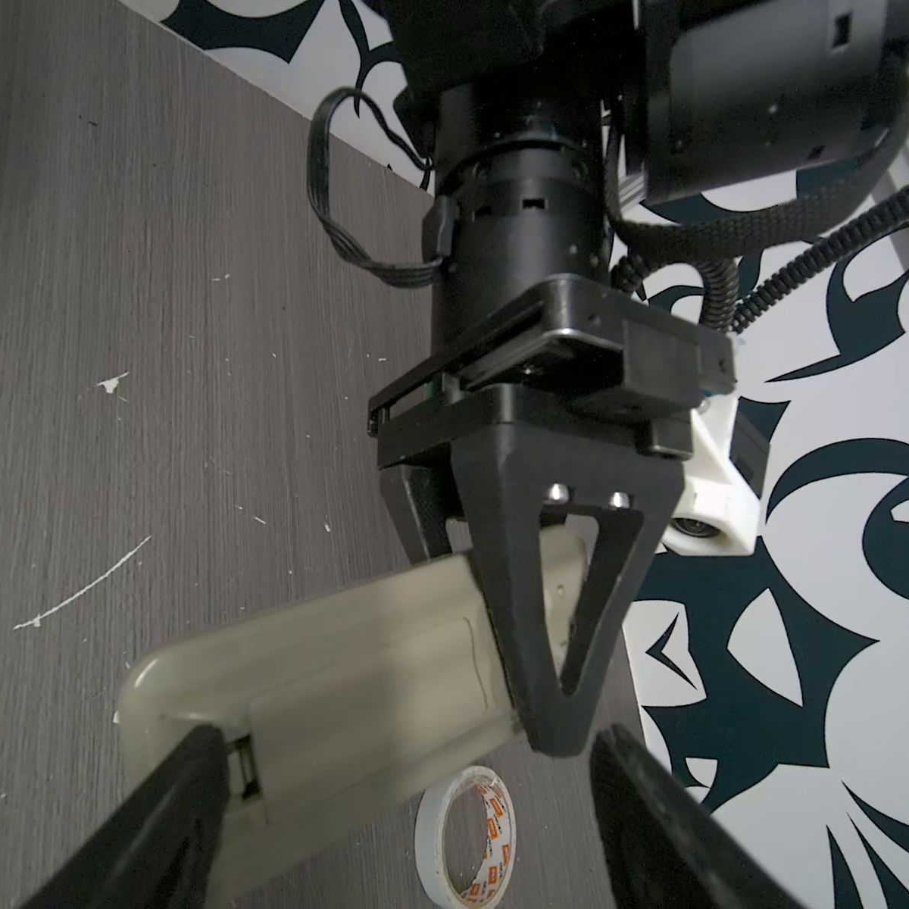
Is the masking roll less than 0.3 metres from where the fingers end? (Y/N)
N.
